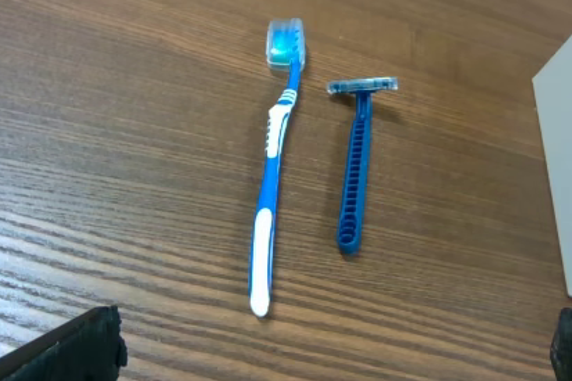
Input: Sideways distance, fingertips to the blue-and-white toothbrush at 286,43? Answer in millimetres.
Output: 34 mm to the left
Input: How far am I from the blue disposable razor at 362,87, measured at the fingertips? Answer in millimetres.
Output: 201 mm
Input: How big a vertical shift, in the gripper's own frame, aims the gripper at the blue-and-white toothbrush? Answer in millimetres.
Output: 20 mm up
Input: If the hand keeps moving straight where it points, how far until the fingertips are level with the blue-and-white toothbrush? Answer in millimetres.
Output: 218 mm
